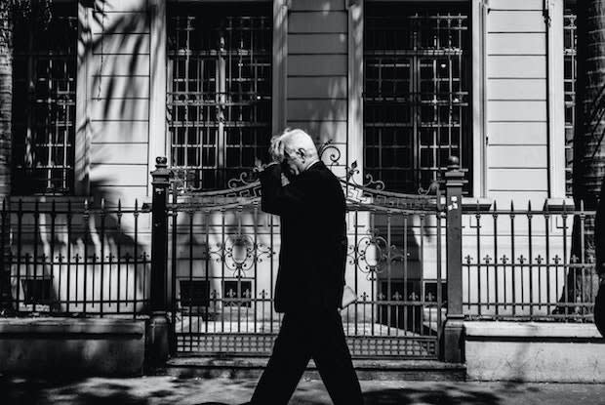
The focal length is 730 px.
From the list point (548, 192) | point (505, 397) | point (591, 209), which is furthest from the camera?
point (548, 192)

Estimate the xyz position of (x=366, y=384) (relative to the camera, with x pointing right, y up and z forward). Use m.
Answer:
(0.61, -1.73, 6.96)

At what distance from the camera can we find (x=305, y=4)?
36.1ft

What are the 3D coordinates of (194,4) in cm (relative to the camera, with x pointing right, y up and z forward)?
(-167, 307, 1140)

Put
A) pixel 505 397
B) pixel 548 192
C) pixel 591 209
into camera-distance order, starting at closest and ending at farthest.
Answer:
pixel 505 397, pixel 591 209, pixel 548 192

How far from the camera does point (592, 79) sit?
805cm

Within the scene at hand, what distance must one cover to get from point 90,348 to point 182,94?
509 cm

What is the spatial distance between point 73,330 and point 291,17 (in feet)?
19.5

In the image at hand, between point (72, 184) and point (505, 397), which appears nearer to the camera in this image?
point (505, 397)

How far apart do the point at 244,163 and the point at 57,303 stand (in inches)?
174

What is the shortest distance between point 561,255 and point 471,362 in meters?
3.89

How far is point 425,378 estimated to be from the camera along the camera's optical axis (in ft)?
23.3

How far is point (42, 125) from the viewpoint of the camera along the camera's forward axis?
11.5 metres

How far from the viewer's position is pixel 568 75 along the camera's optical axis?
1125cm

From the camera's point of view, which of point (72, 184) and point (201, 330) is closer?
point (201, 330)

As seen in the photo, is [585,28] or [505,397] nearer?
[505,397]

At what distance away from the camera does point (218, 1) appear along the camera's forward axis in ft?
37.1

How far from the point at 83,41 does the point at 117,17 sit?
0.64 metres

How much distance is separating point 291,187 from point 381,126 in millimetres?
6827

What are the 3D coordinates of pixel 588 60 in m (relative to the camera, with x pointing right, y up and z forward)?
(3.15, 1.57, 8.09)

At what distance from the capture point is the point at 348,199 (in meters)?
7.32

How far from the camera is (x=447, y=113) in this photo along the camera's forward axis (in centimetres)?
1117

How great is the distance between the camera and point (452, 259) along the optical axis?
7.29 metres
